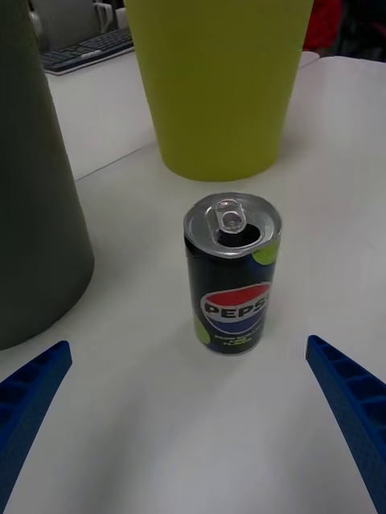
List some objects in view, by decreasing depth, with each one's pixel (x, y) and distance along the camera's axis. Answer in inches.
1. black keyboard: [106, 46], 31.1 in
2. yellow-green bucket: [218, 76], 11.6 in
3. dark green cylinder: [47, 260], 8.8 in
4. black pepsi can: [232, 239], 6.5 in

